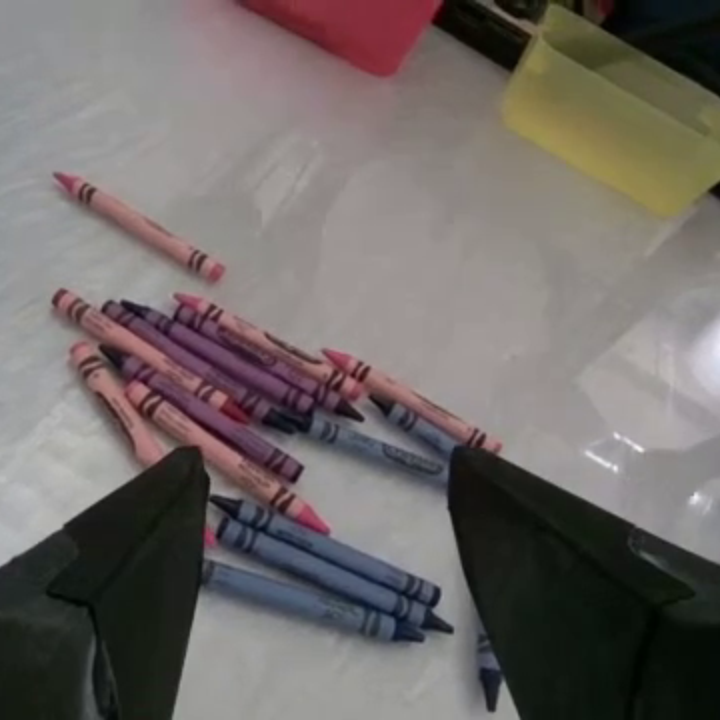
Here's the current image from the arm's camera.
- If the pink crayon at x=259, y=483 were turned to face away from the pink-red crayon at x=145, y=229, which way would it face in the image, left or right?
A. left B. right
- B.
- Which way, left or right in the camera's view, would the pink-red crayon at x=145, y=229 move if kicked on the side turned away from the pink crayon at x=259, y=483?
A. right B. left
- A.
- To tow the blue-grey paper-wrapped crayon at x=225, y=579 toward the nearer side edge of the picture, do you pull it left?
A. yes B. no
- A.
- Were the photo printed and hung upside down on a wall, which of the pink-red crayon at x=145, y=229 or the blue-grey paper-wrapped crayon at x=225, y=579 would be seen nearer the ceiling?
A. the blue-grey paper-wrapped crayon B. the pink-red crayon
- A.
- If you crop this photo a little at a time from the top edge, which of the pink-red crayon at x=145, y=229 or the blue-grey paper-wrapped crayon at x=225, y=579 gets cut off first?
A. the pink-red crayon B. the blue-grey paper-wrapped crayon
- A.
